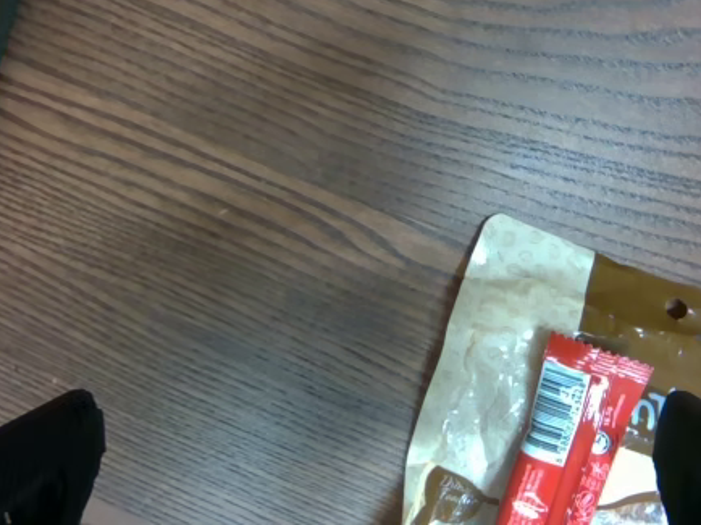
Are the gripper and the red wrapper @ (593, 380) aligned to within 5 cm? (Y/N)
N
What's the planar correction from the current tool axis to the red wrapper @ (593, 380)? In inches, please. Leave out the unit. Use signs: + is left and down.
-2.9, 1.8
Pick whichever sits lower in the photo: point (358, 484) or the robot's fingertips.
point (358, 484)
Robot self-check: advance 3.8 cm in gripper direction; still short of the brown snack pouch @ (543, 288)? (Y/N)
Y
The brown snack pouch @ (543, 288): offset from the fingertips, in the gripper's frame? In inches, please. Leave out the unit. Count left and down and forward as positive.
-2.5, 1.2, 3.7
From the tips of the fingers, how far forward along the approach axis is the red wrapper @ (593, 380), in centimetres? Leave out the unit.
6.3
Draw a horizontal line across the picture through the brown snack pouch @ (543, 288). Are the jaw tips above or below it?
below
